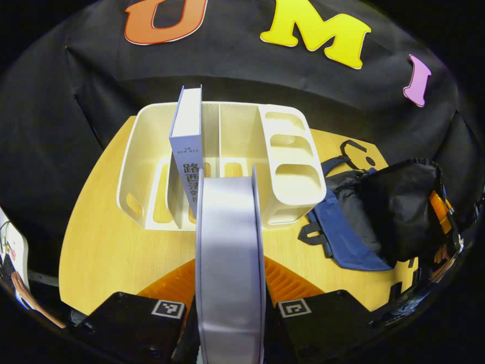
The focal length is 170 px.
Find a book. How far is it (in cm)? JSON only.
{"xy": [184, 133], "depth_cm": 17.4}
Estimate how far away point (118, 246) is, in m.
0.31
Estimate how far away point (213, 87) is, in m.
0.47
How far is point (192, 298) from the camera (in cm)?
7.9
